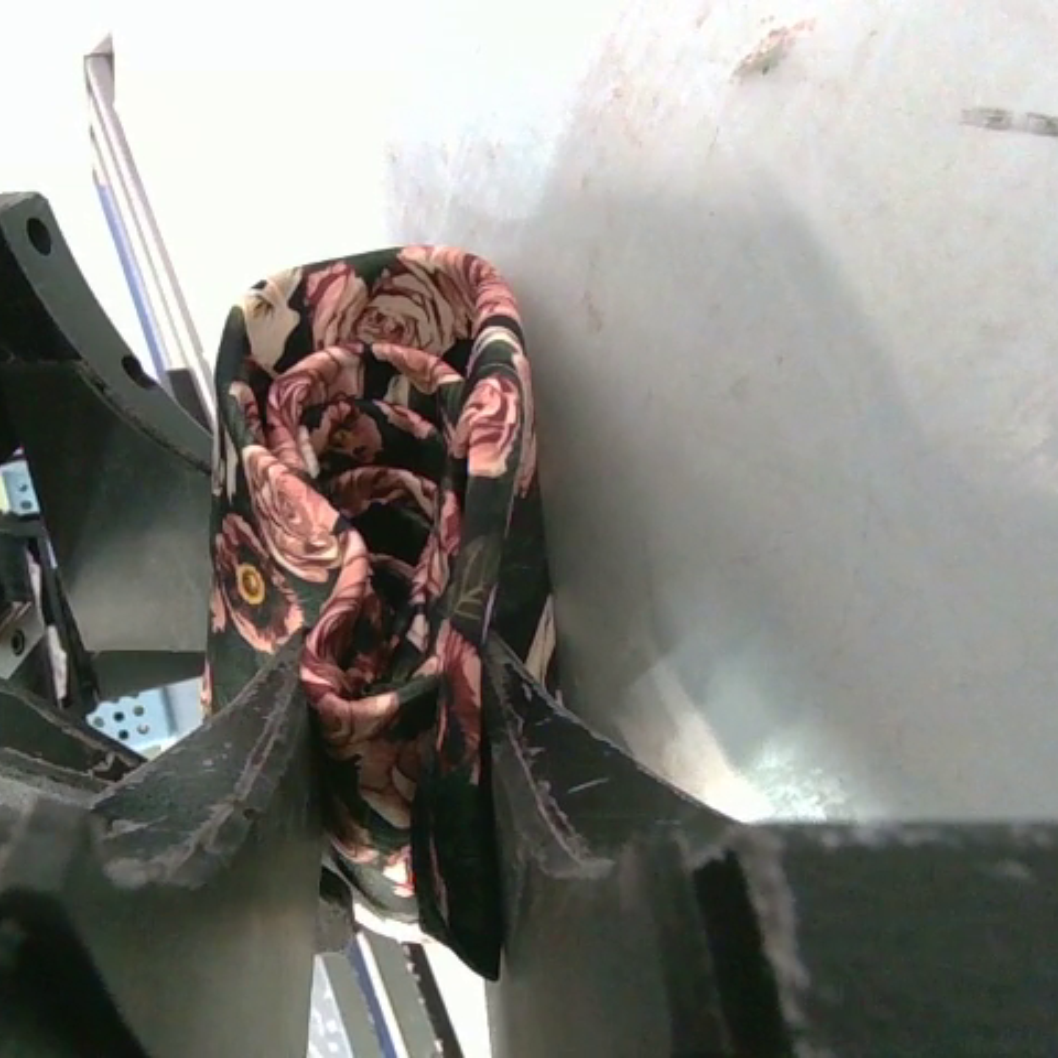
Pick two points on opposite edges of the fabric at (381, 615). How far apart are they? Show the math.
Actual span ≈ 10.3 cm
Endpoints: (369, 915), (397, 250)
Apparent span = √((397 − 369)² + (915 − 250)²) = 666 px
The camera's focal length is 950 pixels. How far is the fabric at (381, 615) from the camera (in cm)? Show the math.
Distance = focal length × actual span ÷ apparent span = 950 × 10.3 ÷ 666 = 14.7 cm
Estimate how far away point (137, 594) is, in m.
0.211
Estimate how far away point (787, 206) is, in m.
0.102
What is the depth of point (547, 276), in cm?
14.8
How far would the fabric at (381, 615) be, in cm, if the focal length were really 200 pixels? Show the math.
Distance = focal length × actual span ÷ apparent span = 200 × 10.3 ÷ 666 = 3.1 cm
